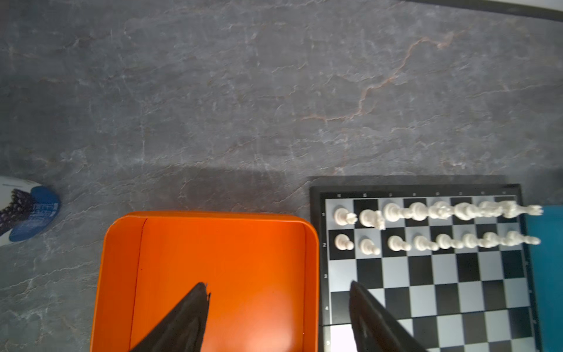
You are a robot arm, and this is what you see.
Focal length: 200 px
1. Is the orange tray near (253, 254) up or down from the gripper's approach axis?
down
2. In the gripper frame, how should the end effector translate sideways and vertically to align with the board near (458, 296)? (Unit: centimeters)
right 21.3 centimeters / down 13.2 centimeters
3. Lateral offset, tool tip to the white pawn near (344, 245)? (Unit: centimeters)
right 7.2 centimeters
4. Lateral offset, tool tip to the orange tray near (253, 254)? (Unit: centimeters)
left 2.8 centimeters
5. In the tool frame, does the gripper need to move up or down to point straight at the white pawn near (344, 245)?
down
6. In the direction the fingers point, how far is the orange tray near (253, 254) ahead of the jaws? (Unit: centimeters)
10.4 centimeters
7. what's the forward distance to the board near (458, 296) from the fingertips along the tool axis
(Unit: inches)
3.4 inches
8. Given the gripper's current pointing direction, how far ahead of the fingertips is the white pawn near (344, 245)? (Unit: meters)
0.098 meters
